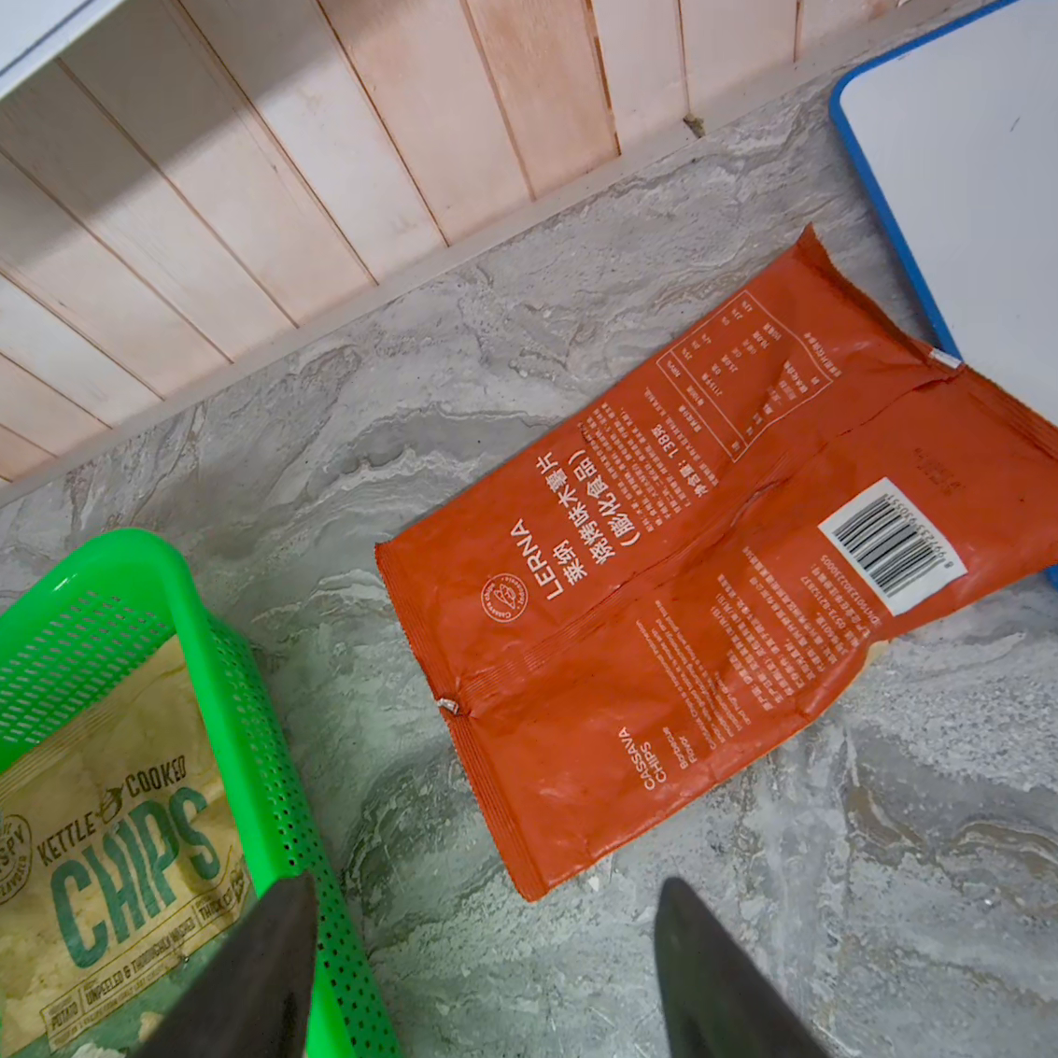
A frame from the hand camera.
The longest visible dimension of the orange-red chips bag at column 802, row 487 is 29.1 centimetres.
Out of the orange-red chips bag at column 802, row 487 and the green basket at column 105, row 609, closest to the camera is the orange-red chips bag.
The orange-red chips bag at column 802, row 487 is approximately 18.6 centimetres in width.
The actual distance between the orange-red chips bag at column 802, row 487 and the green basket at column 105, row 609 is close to 39.0 centimetres.
